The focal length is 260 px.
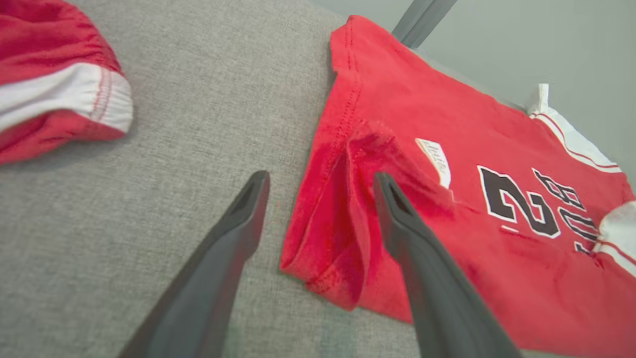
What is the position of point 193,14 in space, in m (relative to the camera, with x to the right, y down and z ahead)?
(-0.086, -0.115, 0.173)

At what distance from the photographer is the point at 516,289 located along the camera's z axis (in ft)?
0.53

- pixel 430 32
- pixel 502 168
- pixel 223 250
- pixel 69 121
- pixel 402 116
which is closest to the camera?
pixel 223 250

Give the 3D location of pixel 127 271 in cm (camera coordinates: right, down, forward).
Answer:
(-7.2, 3.5, 9.8)

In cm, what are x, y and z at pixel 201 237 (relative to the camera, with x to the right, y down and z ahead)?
(-5.0, 2.5, 11.3)

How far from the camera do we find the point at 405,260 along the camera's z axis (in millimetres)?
79

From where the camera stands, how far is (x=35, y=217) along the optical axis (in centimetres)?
9.4

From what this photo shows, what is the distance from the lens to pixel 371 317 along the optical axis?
0.13 meters

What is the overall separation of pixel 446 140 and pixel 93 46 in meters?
0.23

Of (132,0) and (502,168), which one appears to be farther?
(502,168)

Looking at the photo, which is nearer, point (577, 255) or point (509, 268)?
point (509, 268)

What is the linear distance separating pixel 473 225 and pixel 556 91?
710mm

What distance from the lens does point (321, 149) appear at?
0.15 m

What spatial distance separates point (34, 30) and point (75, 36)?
0.01 m

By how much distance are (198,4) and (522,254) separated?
294 millimetres

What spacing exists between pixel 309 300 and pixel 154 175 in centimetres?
9.0

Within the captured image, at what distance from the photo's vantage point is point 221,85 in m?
0.15

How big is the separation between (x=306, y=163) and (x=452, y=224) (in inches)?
3.97

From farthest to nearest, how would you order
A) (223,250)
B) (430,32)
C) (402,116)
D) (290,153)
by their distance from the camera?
(430,32)
(402,116)
(290,153)
(223,250)

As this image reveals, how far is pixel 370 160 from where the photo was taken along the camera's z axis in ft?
0.47

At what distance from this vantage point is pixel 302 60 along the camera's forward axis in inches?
7.57

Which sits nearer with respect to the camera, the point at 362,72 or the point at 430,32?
the point at 362,72

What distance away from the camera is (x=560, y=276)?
0.628 ft
